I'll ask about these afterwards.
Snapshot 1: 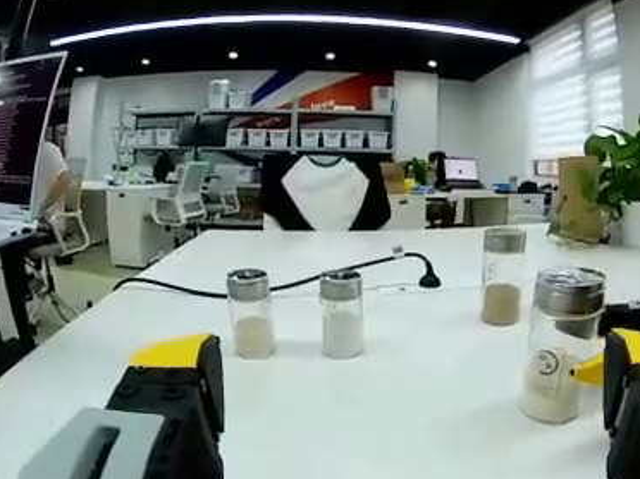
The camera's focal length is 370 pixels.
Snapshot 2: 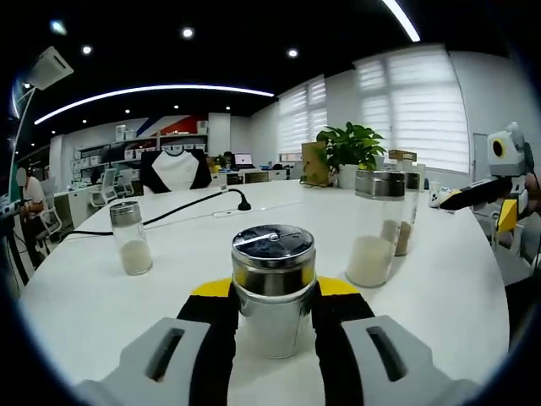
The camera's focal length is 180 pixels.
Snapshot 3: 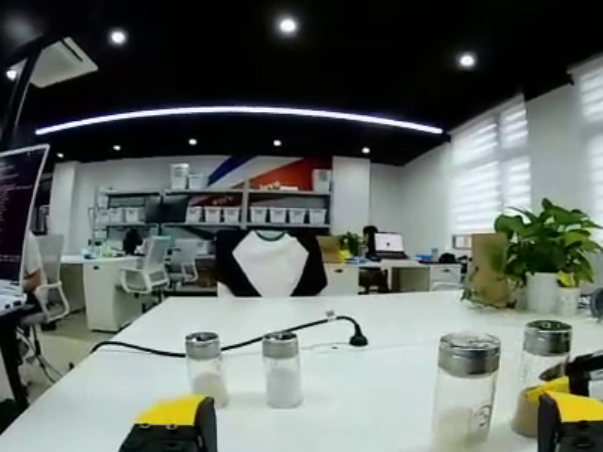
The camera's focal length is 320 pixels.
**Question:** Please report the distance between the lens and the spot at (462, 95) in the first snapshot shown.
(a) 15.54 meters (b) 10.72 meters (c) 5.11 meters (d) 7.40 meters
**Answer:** (c) 5.11 meters

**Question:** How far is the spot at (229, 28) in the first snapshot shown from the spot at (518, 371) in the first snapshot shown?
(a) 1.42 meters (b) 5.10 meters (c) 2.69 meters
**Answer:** (b) 5.10 meters

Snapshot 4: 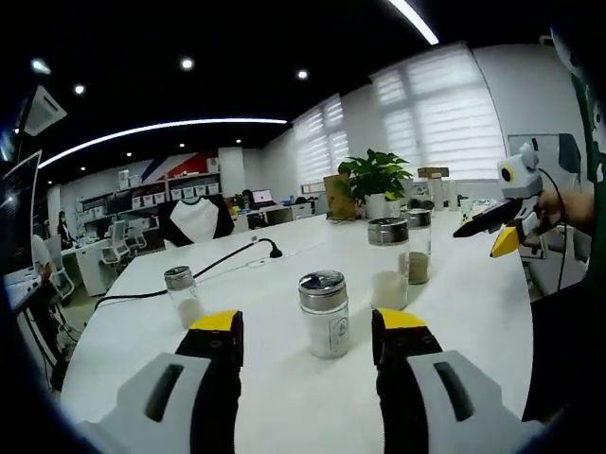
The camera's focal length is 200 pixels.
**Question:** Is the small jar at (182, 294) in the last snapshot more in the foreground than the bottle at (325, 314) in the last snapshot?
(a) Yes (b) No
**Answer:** (b) No

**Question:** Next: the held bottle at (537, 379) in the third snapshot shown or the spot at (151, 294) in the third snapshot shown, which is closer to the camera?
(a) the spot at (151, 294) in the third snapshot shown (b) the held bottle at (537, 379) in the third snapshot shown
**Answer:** (b) the held bottle at (537, 379) in the third snapshot shown

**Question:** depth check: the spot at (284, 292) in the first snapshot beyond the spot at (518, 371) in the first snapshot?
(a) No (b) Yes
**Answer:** (b) Yes

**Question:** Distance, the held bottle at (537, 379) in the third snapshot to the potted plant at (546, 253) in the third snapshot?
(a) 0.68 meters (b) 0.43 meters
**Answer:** (a) 0.68 meters

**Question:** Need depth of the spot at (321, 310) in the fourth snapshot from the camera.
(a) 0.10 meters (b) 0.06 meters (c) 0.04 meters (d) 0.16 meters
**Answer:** (d) 0.16 meters

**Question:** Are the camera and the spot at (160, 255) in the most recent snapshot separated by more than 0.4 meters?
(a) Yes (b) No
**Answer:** (a) Yes

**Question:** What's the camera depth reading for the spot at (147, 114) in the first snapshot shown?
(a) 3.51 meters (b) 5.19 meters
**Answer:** (b) 5.19 meters

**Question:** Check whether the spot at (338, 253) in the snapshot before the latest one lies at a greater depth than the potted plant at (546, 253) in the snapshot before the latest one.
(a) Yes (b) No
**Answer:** (a) Yes

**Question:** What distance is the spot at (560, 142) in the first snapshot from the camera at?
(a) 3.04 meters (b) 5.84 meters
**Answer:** (a) 3.04 meters

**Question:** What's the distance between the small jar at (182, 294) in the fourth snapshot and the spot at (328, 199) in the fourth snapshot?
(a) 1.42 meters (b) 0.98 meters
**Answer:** (b) 0.98 meters

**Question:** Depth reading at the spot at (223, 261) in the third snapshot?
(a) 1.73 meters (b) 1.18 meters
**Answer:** (b) 1.18 meters

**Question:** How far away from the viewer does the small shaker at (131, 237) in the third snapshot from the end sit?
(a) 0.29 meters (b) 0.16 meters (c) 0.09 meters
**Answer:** (b) 0.16 meters

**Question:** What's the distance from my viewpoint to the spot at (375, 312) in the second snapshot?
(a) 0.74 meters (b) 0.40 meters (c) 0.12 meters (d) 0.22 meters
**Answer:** (c) 0.12 meters

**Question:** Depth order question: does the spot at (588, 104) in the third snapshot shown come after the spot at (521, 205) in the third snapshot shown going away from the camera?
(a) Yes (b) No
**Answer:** (b) No

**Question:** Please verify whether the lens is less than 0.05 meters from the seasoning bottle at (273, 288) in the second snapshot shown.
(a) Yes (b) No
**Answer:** (b) No

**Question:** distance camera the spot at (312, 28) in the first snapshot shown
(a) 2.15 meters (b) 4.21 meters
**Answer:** (b) 4.21 meters

